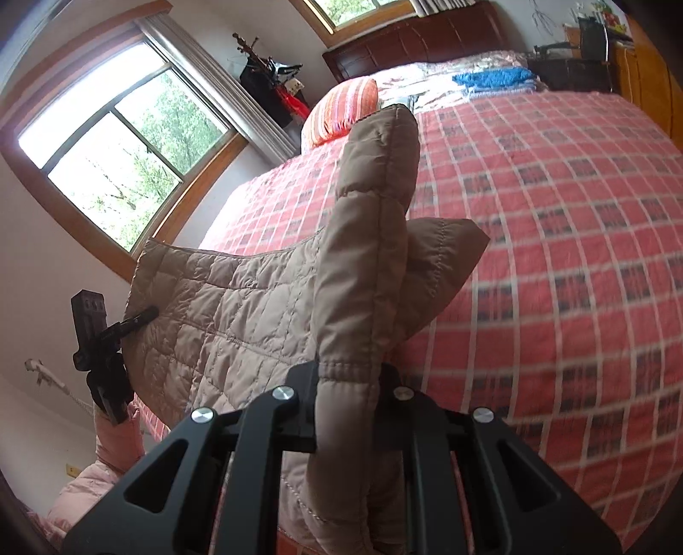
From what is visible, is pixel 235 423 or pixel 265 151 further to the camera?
pixel 265 151

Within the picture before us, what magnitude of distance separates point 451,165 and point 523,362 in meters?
0.343

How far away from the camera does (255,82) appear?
1.759m

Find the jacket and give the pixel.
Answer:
(222,316)

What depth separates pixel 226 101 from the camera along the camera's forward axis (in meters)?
1.559

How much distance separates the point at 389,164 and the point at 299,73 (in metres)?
3.047

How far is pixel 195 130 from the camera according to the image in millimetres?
1625

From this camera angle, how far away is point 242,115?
5.540 feet

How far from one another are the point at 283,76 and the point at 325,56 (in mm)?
609

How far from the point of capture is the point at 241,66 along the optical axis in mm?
1662

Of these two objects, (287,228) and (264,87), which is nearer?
(287,228)

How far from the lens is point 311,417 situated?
0.235ft

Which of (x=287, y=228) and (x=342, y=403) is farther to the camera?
(x=287, y=228)

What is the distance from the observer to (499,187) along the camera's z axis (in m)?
0.319

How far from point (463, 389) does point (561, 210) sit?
259 mm

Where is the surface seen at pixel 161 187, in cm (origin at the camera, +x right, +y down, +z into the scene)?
(-127.1, -64.7, 142.9)

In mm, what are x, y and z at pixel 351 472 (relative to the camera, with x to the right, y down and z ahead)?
(3, 59, 64)

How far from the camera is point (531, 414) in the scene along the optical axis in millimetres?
169
